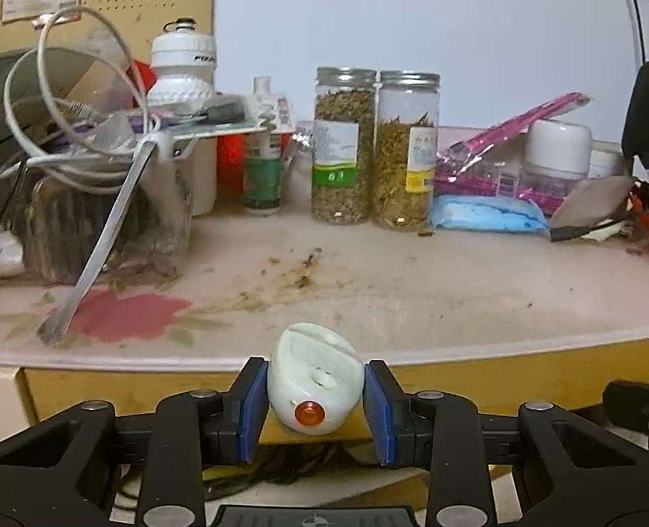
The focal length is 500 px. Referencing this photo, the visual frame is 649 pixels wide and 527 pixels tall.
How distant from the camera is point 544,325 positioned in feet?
0.939

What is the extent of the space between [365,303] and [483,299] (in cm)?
8.1

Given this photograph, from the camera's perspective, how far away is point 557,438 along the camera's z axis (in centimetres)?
8.0

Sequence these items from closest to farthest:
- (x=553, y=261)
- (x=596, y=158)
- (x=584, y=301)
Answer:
(x=584, y=301), (x=553, y=261), (x=596, y=158)

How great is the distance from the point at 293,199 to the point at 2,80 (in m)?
0.326

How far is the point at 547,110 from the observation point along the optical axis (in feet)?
1.780

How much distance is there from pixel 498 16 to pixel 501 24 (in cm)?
1.2

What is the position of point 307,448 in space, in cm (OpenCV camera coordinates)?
(-1.3, 14.5, 36.8)

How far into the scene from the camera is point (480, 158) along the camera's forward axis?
531 millimetres

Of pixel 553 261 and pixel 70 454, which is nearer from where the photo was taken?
pixel 70 454

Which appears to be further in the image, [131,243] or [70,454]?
[131,243]

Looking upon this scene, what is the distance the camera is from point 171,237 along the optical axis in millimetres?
348

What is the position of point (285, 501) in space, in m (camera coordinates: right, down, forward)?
(-0.030, 0.187, 0.355)

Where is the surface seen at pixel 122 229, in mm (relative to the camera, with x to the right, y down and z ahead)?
(-137, -23, 317)

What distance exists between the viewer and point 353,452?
0.385m

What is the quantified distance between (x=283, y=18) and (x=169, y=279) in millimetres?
392

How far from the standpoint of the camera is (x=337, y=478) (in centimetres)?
37.9

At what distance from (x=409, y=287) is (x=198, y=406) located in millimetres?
252

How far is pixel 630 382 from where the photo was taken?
0.150m

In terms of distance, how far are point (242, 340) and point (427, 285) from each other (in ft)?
0.466

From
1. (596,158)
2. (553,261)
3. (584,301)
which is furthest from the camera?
(596,158)

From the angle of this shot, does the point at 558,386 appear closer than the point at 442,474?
No

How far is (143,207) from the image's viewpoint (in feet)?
1.053
